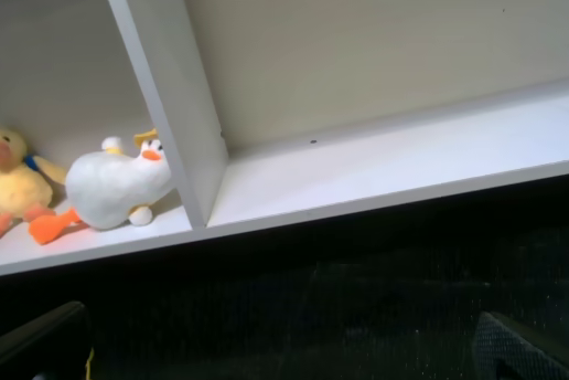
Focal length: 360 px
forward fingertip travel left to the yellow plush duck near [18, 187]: 30.0 cm.
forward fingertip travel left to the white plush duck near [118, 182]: 22.6 cm.
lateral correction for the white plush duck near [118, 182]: Left.
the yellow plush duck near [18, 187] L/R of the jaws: Left.
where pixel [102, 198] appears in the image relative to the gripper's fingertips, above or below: Above.
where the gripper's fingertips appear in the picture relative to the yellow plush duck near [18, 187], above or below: Below.
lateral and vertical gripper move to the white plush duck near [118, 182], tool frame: Left 13.8 cm / down 6.9 cm.
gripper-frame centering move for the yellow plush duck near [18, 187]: Left 29.3 cm / down 11.1 cm.
